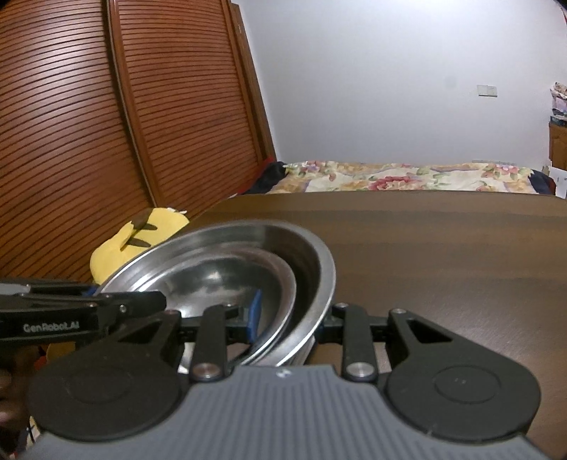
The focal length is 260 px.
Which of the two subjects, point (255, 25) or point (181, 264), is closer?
point (181, 264)

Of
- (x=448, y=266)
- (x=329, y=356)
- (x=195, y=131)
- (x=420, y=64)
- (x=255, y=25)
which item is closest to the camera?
(x=329, y=356)

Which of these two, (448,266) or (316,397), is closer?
(316,397)

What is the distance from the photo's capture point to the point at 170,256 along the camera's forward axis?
20.8 cm

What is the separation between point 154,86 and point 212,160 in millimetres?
437

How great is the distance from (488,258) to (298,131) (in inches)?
89.37

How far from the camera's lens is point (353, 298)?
21.7 cm

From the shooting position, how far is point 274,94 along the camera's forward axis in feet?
7.14

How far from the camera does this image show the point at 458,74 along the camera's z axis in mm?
1379

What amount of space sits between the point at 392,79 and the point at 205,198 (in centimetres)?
166.4

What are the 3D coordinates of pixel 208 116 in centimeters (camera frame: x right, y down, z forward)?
(-34.7, -52.6, 108.1)

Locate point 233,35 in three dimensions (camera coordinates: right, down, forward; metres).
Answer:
(-0.280, -1.060, 1.102)

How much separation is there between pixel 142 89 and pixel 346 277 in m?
0.97

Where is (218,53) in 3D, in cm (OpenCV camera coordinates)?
(-33.2, -89.8, 106.5)

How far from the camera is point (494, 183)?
2.954 ft

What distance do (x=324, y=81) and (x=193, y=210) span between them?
1616 mm

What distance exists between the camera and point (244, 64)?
1.21m

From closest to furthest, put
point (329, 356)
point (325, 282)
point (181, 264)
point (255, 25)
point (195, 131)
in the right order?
point (325, 282)
point (329, 356)
point (181, 264)
point (195, 131)
point (255, 25)

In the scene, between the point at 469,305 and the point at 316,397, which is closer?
the point at 316,397

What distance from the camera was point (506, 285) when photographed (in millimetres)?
170

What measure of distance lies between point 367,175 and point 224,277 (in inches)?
49.70

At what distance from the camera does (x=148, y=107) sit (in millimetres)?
800

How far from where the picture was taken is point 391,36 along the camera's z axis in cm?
146.7
